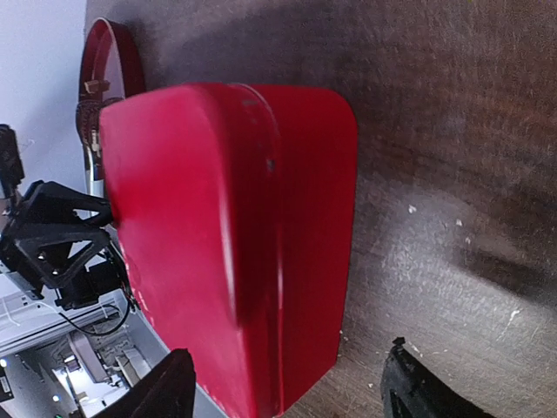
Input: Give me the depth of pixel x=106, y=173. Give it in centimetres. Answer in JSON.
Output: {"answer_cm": 21.1}
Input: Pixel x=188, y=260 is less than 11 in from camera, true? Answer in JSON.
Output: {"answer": true}
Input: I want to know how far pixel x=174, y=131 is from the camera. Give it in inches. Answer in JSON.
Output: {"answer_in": 3.8}
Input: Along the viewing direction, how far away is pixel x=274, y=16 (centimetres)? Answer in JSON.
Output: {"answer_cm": 13.8}
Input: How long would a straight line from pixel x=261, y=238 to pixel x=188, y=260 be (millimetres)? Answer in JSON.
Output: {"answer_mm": 39}
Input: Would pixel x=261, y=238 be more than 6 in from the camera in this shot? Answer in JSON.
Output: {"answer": false}
